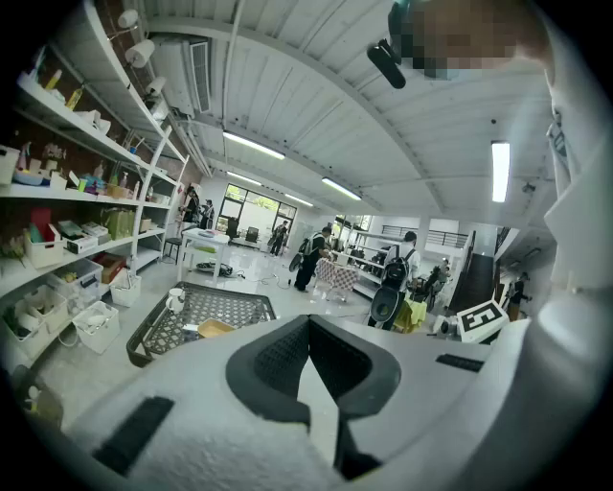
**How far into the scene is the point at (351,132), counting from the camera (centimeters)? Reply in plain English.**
The camera sees the point at (351,132) at a depth of 187.6cm.

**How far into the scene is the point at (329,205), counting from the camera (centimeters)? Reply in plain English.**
The camera sees the point at (329,205) at a depth of 510.6cm.

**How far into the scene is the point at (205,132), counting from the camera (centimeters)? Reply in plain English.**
The camera sees the point at (205,132) at a depth of 252.0cm.

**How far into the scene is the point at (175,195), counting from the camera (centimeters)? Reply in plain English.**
The camera sees the point at (175,195) at a depth of 209.6cm.

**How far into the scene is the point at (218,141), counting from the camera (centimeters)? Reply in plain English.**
The camera sees the point at (218,141) at a depth of 291.3cm.

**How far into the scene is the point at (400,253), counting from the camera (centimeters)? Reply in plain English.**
The camera sees the point at (400,253) at a depth of 177.5cm.

